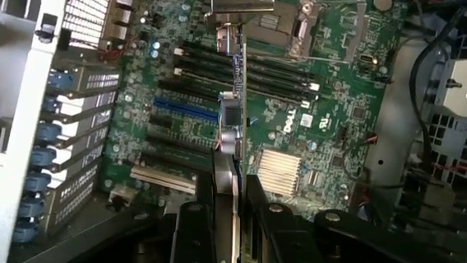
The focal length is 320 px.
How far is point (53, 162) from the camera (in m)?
0.257
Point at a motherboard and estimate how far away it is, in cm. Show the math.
Location: (320, 68)
Opposite edges: (119, 53), (378, 110)
Size in the image = √((378 − 119)² + (110 − 53)²) = 265 px
Physical size ≈ 28.9 cm
Distance = focal length × physical size / size in the image = 320 × 28.9 / 265 = 34.9 cm
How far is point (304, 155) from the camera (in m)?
0.355
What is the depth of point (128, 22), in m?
0.345
